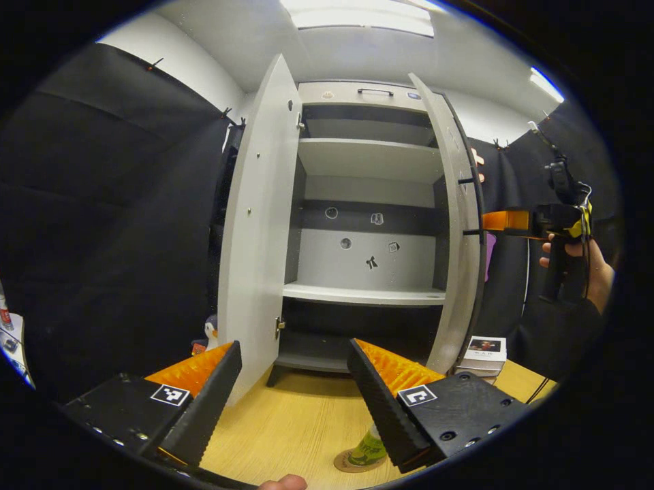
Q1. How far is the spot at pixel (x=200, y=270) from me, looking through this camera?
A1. 938 millimetres.

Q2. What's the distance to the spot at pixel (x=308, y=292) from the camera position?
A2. 448 millimetres.

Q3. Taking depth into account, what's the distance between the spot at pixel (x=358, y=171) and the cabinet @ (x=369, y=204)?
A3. 131 millimetres.

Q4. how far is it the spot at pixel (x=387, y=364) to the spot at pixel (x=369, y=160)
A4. 629 millimetres.

